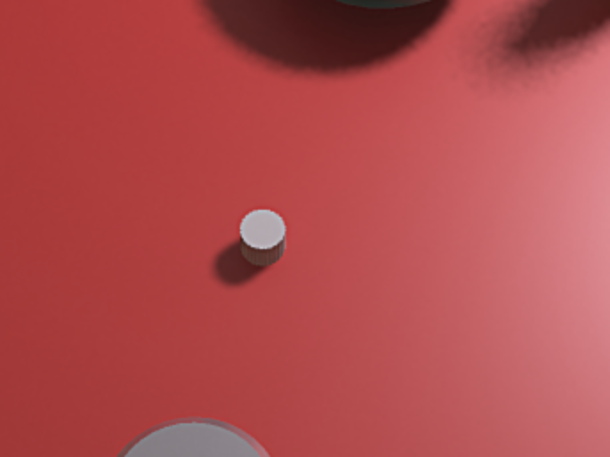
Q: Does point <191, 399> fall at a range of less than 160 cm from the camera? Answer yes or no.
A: Yes
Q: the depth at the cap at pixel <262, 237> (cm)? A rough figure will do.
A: 70
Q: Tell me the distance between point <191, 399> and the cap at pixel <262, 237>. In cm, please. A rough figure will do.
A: 9
